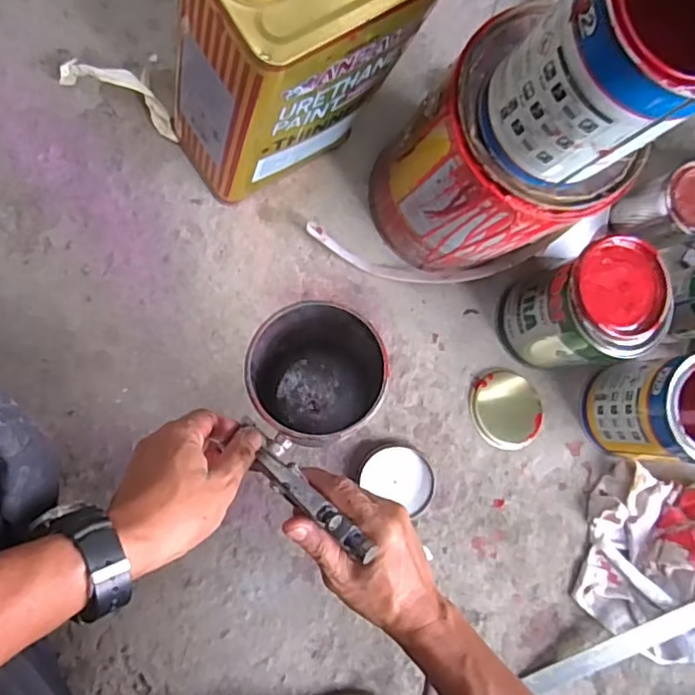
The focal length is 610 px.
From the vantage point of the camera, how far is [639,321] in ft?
1.83

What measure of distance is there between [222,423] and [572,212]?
0.30 m

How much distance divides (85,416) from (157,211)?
0.21 metres

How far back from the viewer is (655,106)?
351 mm

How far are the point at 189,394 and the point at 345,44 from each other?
13.56 inches

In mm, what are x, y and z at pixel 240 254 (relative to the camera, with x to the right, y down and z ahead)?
(-108, -92, 606)

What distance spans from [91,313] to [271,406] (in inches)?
10.27

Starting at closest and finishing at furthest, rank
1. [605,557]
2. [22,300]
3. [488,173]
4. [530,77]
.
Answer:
[530,77] → [488,173] → [22,300] → [605,557]

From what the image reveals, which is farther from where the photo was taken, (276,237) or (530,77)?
(276,237)

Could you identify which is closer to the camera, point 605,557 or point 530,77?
point 530,77

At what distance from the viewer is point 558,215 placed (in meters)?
0.47

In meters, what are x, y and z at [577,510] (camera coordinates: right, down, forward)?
(0.241, 0.173, 0.655)

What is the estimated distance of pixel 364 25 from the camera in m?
0.40

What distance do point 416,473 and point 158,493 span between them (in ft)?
1.06

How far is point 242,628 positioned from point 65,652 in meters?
0.17

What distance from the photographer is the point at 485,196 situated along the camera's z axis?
470 millimetres

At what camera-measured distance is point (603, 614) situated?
0.64 metres

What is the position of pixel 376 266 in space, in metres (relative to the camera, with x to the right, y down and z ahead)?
(0.028, -0.082, 0.635)

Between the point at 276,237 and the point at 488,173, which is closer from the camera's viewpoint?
the point at 488,173

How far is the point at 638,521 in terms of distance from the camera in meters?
0.65

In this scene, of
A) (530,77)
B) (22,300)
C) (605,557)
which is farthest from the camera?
(605,557)

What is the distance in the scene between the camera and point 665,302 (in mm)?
558

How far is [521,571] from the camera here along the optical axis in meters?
0.63
